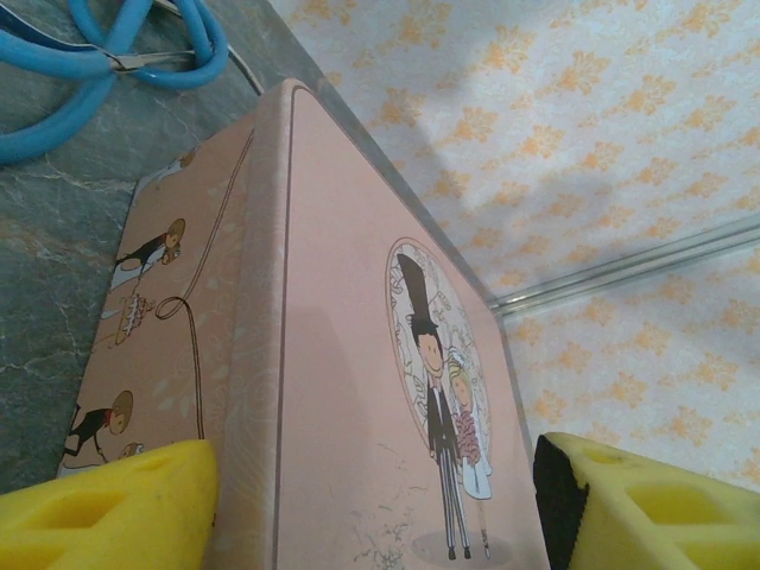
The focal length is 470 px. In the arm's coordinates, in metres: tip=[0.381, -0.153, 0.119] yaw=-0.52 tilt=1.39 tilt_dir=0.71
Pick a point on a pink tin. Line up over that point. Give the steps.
Pink tin: pixel (358, 358)
Where the gripper would land: (298, 476)
Gap right in the image ≈ 0.020 m
Gap up in the image ≈ 0.042 m
Image right, in the arm's axes = (cos(yaw), sin(yaw)) = (cos(-0.52), sin(-0.52)) = (0.868, -0.497)
Image up, in the arm's axes = (-sin(yaw), cos(yaw)) = (0.497, 0.868)
Move = gap right × image right + gap up × image up = 0.020 × (0.868, -0.497) + 0.042 × (0.497, 0.868) = (0.038, 0.027) m
Goal = tip + move = (0.381, -0.153) + (0.038, 0.027) = (0.419, -0.126) m
Distance to move = √(0.038² + 0.027²) = 0.047 m
Lined up before the move (within 0.02 m)? 0.047 ≥ 0.02, so no
